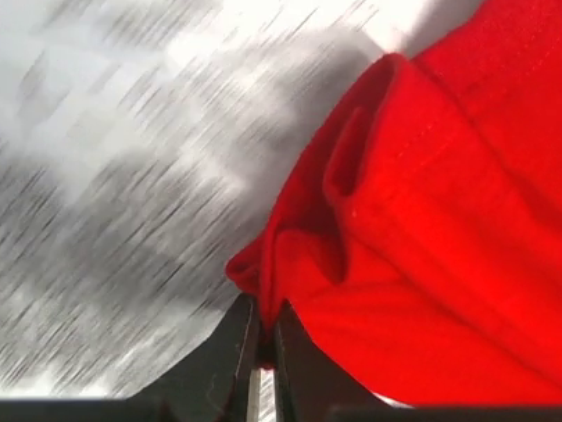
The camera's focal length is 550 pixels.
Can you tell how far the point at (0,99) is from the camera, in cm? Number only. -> 10.8
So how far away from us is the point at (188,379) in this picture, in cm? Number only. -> 8.5
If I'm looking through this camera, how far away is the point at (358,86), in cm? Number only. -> 11.9
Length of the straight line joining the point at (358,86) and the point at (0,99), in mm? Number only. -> 74
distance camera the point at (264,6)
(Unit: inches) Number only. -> 4.3
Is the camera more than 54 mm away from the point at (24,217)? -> Yes
